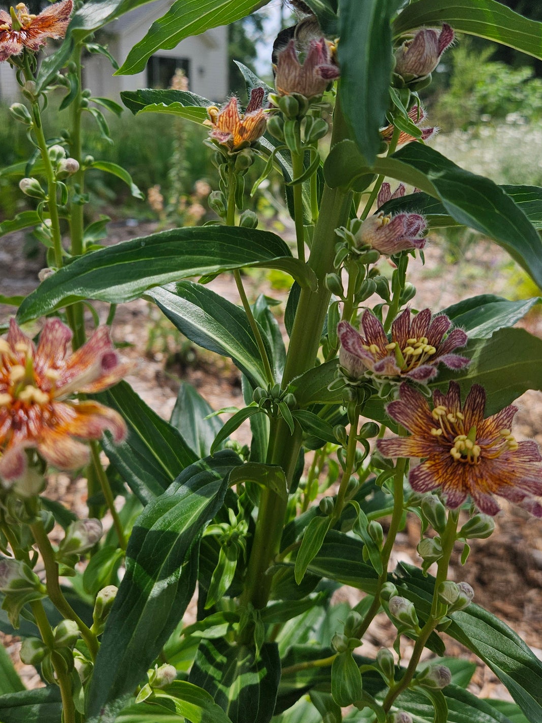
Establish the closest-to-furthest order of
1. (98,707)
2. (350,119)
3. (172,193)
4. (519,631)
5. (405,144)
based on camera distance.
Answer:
(350,119), (98,707), (405,144), (519,631), (172,193)

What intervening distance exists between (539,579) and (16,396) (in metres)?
2.28

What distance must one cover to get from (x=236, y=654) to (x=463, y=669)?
661 millimetres

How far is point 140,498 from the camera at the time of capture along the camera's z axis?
4.21 ft

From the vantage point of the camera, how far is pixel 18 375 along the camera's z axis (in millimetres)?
635

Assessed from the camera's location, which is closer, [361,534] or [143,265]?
[143,265]

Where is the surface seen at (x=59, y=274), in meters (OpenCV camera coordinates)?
(-0.25, -0.10, 0.74)

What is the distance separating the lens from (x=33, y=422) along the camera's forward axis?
64cm

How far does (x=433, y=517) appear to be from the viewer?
863mm

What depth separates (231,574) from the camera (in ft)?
4.05

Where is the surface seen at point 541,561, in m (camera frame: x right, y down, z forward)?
(1.04, 0.76, 2.45)

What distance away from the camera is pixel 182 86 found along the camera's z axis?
16.8ft

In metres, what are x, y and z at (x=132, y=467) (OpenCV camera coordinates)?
(-0.29, 0.22, 1.34)

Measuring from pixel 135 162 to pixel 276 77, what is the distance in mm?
7865

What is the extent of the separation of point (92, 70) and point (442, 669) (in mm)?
17474

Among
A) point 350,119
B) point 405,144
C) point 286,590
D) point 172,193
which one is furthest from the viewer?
point 172,193

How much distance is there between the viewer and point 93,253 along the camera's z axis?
749 millimetres

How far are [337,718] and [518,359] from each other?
2.33ft

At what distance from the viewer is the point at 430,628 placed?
0.91m

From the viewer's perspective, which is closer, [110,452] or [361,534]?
[361,534]

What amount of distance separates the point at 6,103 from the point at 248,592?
12.8 metres

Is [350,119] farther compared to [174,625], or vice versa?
[174,625]

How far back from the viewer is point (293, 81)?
2.66 ft
